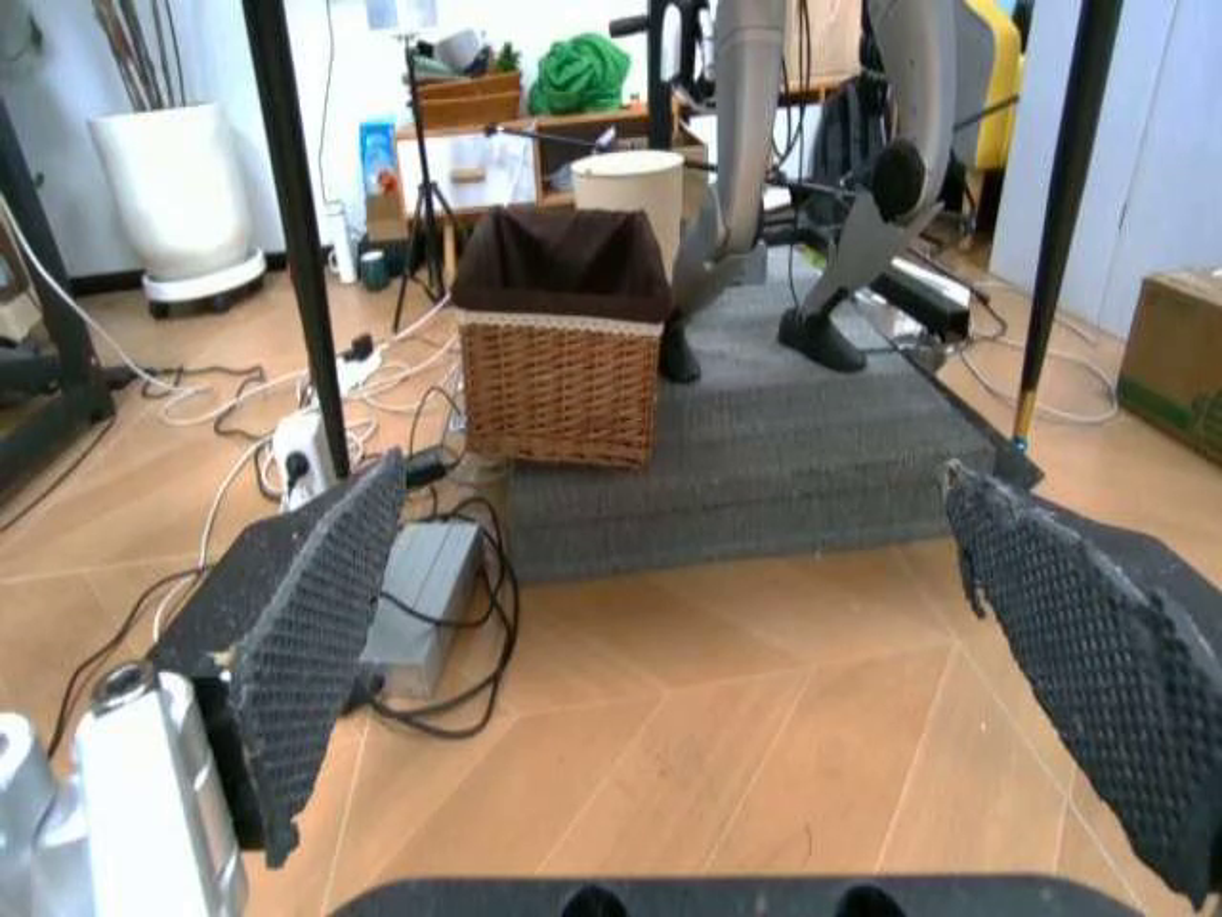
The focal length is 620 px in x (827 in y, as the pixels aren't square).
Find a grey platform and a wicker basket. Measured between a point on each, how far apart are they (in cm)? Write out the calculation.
Grey platform: at (783, 453), depth ≈ 99.0 cm
Wicker basket: at (562, 386), depth ≈ 92.8 cm
Gap in the image plane ≈ 35.8 cm
Depth gap = 99.0 - 92.8 = 6.2 cm
Total distance = √(gap in the image plane² + depth gap²) = √(35.8² + 6.2²) = 36.3 cm
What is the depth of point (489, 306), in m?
0.87
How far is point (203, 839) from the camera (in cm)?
6.1
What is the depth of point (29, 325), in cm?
183.4
